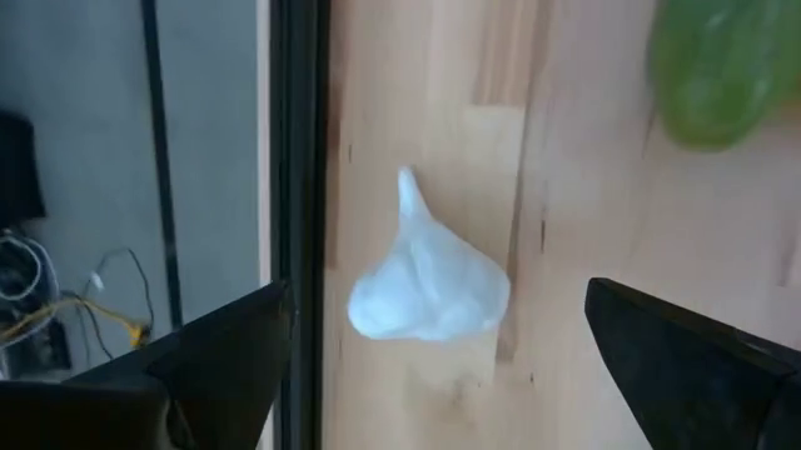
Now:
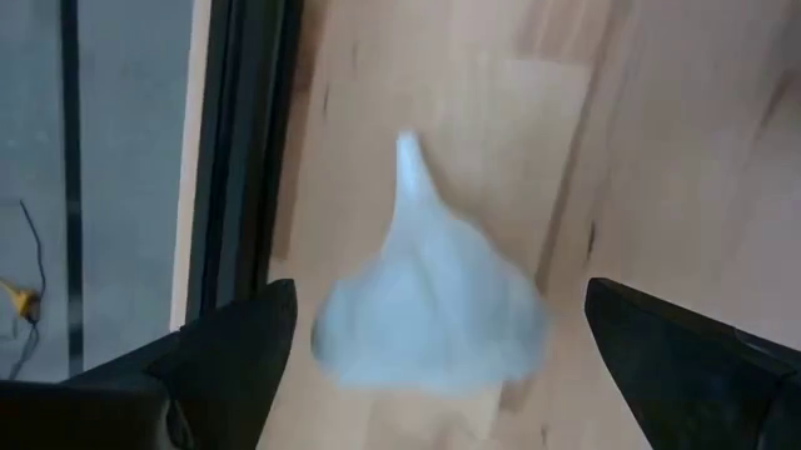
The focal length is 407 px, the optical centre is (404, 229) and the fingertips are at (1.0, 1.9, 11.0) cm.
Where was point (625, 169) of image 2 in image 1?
[558, 181]
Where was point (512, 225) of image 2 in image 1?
[485, 228]
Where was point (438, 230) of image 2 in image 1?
[423, 232]
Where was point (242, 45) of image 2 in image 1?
[291, 112]
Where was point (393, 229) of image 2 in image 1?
[398, 235]
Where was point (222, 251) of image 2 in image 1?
[291, 268]
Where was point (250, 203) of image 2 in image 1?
[307, 230]
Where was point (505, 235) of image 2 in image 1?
[481, 235]
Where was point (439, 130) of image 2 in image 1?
[426, 163]
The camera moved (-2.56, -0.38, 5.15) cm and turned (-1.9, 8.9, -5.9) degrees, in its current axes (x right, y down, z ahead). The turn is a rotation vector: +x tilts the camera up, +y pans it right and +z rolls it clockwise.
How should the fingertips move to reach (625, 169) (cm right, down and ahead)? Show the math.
Match in image 1: (558, 181)
Lens distortion: small
Without the rotation = (558, 181) rotated by (1.9, -8.9, 5.9) degrees = (494, 182)
Disparity in x = 494 - 625 = -131 px
Pixels from centre = 494 - 404 = 90 px
Depth = (focal length * move right - pixels from centre * move ahead) / disparity = (407 * (-2.56) - 90 * 5.15) / (-131) = (-1041.92 - 463.5) / (-131) = -1505.42 / (-131) = 11.5 cm
Right of the camera = (x - centre x) * depth / focal length = (625 - 404) * 11.5 / 407 = 6.2 cm
Down from the camera = (y - centre y) * depth / focal length = (169 - 229) * 11.5 / 407 = -1.7 cm
From the fingertips = (right, down, depth) - fingertips = (6.2, -1.7, 11.5) - (1.0, 1.9, 11.0) = (5.2, -3.6, 0.5) cm
Between the fingers? no
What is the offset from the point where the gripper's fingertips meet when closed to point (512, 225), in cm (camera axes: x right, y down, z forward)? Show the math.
Match in image 1: (485, 228)
Lens distortion: small
Without the rotation = (485, 228) rotated by (1.9, -8.9, 5.9) degrees = (421, 220)
Disparity in x = 421 - 512 = -91 px
Pixels from centre = 421 - 404 = 17 px
Depth = (focal length * move right - pixels from centre * move ahead) / disparity = (407 * (-2.56) - 17 * 5.15) / (-91) = (-1041.92 - 87.55) / (-91) = -1129.47 / (-91) = 12.4 cm
Right of the camera = (x - centre x) * depth / focal length = (512 - 404) * 12.4 / 407 = 3.3 cm
Down from the camera = (y - centre y) * depth / focal length = (225 - 229) * 12.4 / 407 = -0.1 cm
From the fingertips = (right, down, depth) - fingertips = (3.3, -0.1, 12.4) - (1.0, 1.9, 11.0) = (2.3, -2.0, 1.4) cm
Between the fingers? no
